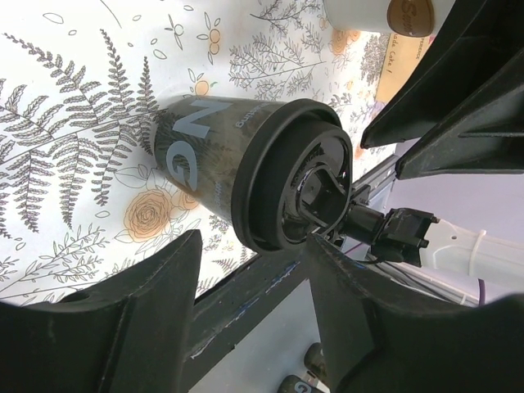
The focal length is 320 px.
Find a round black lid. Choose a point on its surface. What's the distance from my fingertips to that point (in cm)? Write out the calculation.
Where the fingertips would meet: at (252, 238), depth ≈ 14.9 cm
Round black lid: at (300, 194), depth ≈ 16.1 cm
Forward = object depth − fingertip depth = 16.1 − 14.9 = 1.2 cm
Right of the fingertips ≈ 2.4 cm
Down from the fingertips ≈ -2.1 cm
Straight-line distance = √(forward² + right² + down²) = √(1.2² + 2.4² + (-2.1)²) = 3.4 cm
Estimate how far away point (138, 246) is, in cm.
23.6
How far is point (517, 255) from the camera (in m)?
0.411
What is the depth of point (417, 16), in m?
0.275
